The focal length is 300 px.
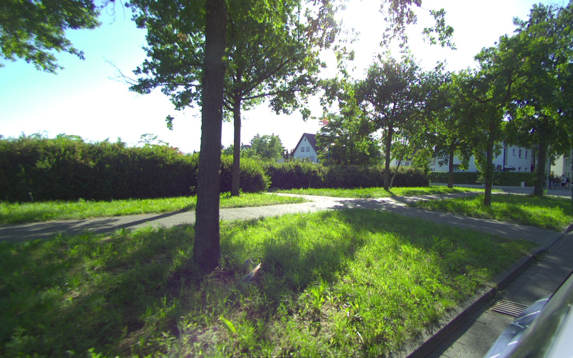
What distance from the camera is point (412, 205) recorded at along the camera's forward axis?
493 inches

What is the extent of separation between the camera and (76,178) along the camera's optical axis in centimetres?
1195

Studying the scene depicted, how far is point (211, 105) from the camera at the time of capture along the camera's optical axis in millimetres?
3886

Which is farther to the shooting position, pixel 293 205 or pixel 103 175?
pixel 103 175

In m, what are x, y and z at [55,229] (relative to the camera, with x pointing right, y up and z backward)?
(-3.95, -0.90, -5.15)

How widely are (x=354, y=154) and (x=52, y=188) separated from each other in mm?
37887

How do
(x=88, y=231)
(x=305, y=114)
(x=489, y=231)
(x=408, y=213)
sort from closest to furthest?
(x=88, y=231) → (x=489, y=231) → (x=408, y=213) → (x=305, y=114)

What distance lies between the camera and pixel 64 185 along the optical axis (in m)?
11.3

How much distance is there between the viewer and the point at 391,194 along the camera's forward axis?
16883 mm

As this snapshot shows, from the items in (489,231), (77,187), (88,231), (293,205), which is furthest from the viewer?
(77,187)

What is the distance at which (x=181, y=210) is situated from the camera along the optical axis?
29.3 ft

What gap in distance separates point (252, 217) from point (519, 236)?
671 centimetres

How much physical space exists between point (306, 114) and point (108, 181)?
936 cm

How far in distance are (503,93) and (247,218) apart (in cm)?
919

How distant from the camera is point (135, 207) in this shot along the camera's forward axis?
8679 mm

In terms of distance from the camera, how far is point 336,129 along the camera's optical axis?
4603 cm

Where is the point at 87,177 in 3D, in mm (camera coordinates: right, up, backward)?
(-7825, -52, -11904)

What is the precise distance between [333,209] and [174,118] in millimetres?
7884

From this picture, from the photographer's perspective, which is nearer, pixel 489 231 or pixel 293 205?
pixel 489 231

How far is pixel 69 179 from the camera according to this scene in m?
11.5

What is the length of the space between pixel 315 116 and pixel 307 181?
11745mm

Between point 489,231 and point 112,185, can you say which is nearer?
point 489,231

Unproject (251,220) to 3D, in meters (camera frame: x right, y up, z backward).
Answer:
(-0.75, -1.05, -7.22)
